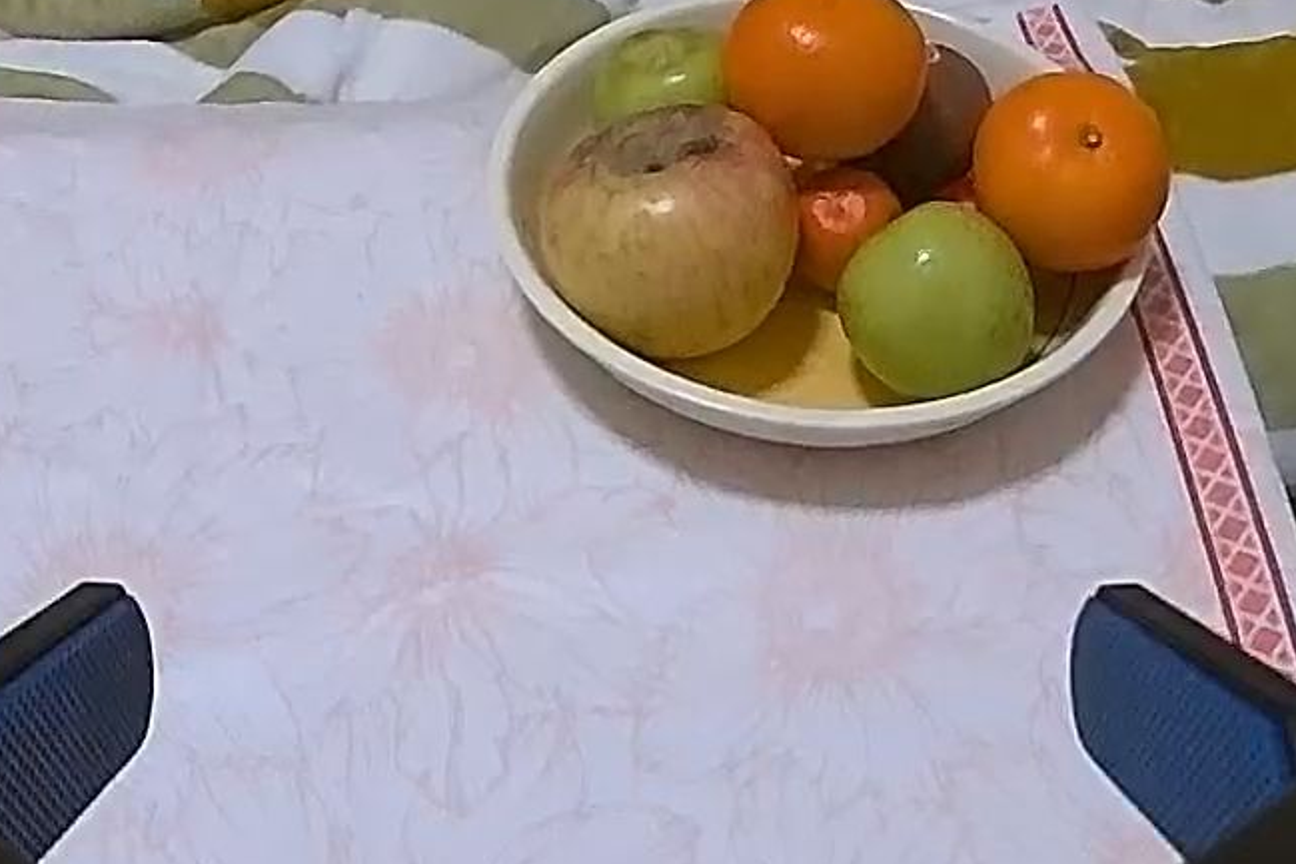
- If arms enter from the left and right edges of the photo and the nearer arm always does the grasp, should the left arm take the pink floral cloth located at (382,420)?
- Yes
- If this photo were printed across a two-page spread, which page would the pink floral cloth located at (382,420) be on, left or right?
- Left
- Seen through the front of a slide of this image, which side holds the dark fruit located at (941,120), left or right?
- Right
